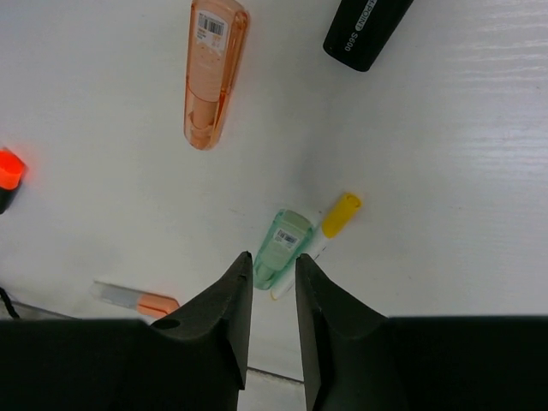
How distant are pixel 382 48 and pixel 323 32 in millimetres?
28

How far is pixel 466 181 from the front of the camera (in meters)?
0.173

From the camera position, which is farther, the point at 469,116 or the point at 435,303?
the point at 435,303

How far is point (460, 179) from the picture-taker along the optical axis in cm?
17.3

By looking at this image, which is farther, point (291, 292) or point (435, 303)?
point (291, 292)

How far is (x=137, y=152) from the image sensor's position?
24.1cm

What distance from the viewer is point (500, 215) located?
17.7 centimetres

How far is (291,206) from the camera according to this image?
22.3cm

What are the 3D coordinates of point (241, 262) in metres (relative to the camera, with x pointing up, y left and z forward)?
(-0.020, 0.015, 0.130)

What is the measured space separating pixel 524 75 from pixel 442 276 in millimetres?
125

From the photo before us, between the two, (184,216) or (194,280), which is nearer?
(184,216)

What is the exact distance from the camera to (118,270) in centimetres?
35.8

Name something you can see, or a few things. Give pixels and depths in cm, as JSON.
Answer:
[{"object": "green highlighter", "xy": [282, 244], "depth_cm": 22.9}, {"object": "orange highlighter", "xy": [210, 73], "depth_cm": 17.1}, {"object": "yellow-capped pen", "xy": [335, 225], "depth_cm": 21.2}]

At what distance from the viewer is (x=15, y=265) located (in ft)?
1.468

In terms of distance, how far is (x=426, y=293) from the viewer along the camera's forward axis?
22.9 cm

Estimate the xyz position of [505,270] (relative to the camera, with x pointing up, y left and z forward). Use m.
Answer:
(-0.036, -0.133, 0.197)

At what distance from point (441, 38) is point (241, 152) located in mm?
121

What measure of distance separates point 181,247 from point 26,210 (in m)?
0.189
